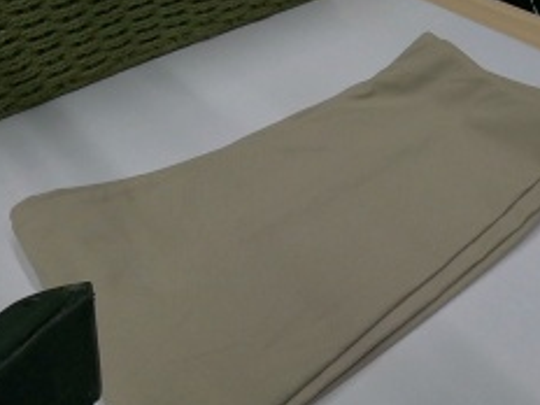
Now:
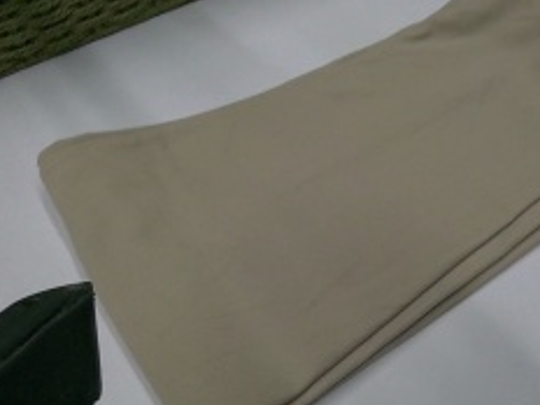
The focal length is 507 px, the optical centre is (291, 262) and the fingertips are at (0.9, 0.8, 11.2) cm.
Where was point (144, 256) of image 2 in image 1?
[112, 305]
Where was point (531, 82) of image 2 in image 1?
[463, 138]
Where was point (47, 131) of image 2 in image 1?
[18, 185]
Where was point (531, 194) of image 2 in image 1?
[461, 241]
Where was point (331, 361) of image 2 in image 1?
[283, 399]
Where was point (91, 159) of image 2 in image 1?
[61, 213]
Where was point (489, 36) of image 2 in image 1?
[426, 95]
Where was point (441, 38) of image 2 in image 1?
[383, 97]
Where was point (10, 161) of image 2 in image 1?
out of view
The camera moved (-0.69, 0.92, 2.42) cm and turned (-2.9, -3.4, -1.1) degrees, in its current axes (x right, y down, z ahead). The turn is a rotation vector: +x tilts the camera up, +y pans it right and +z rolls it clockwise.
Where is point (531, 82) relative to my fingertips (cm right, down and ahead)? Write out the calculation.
In image 1: (463, 138)
Lens distortion: small
Without the rotation = (463, 138) rotated by (2.9, 3.4, 1.1) degrees = (503, 111)
Disparity in y = 111 - 82 = 29 px
Pixels from centre = 111 - 262 = -151 px
Depth = (focal length * move down - pixels from centre * move ahead) / disparity = (507 * 0.92 - (-151) * 2.42) / 29 = (466.44 - (-365.42)) / 29 = 831.86 / 29 = 28.7 cm
Right of the camera: about 13.8 cm
Down from the camera: about -10.3 cm
Offset = (right, down, depth) - fingertips = (13.8, -10.3, 28.7) - (0.9, 0.8, 11.2) = (12.9, -11.1, 17.5) cm
Between the fingers? no
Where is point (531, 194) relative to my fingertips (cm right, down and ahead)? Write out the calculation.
In image 1: (461, 241)
Lens distortion: small
Without the rotation = (461, 241) rotated by (2.9, 3.4, 1.1) degrees = (496, 218)
Disparity in x = 496 - 531 = -35 px
Pixels from centre = 496 - 291 = 205 px
Depth = (focal length * move right - pixels from centre * move ahead) / disparity = (507 * (-0.69) - 205 * 2.42) / (-35) = (-349.83 - 496.1) / (-35) = -845.93 / (-35) = 24.2 cm
Right of the camera: about 11.6 cm
Down from the camera: about -3.3 cm
Offset = (right, down, depth) - fingertips = (11.6, -3.3, 24.2) - (0.9, 0.8, 11.2) = (10.7, -4.1, 13.0) cm
Between the fingers? no
